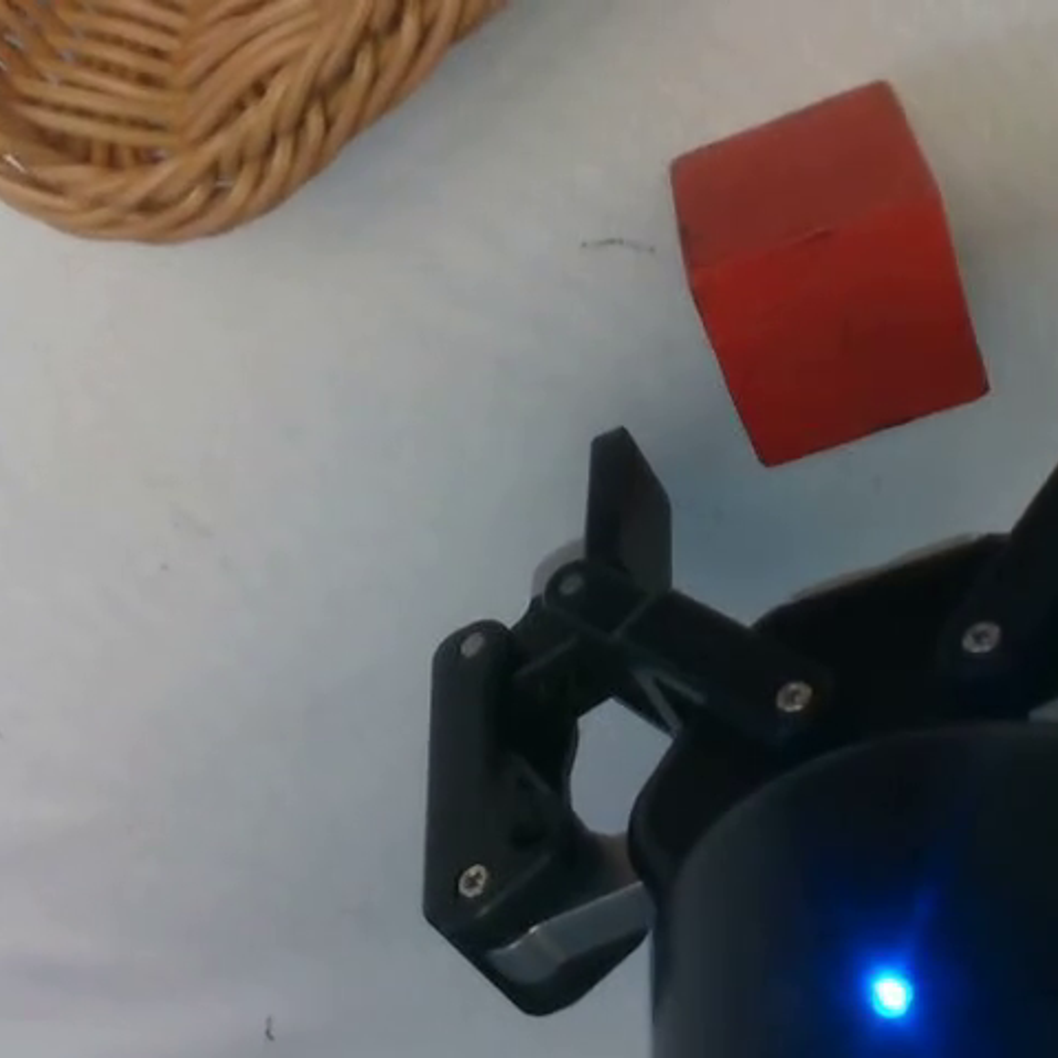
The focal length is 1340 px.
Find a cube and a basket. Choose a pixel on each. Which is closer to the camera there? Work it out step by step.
Cube: pixel (827, 270), depth: about 24.6 cm
Basket: pixel (190, 113), depth: about 21.4 cm
Depths: 21.4 < 24.6
Answer: basket
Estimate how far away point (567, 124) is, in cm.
27.7
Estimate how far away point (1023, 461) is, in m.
0.345
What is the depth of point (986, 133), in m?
0.286
